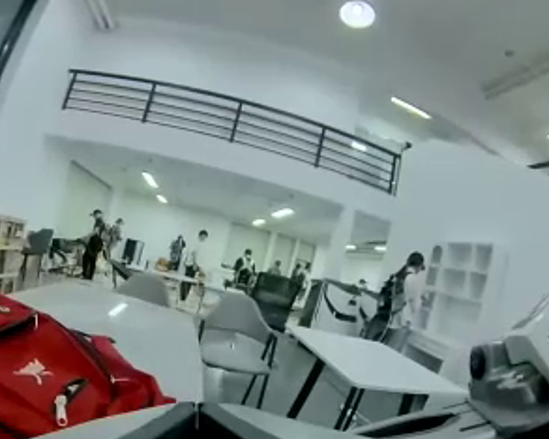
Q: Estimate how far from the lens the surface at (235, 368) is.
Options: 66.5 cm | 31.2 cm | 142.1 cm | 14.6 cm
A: 142.1 cm
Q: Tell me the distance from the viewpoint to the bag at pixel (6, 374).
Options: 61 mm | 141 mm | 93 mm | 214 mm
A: 214 mm
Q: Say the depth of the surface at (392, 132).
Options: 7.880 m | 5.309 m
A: 5.309 m
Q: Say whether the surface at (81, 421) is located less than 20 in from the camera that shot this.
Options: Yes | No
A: Yes
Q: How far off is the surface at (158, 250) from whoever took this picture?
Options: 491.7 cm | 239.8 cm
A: 491.7 cm
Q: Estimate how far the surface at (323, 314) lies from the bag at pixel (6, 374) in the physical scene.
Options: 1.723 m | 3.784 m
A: 3.784 m
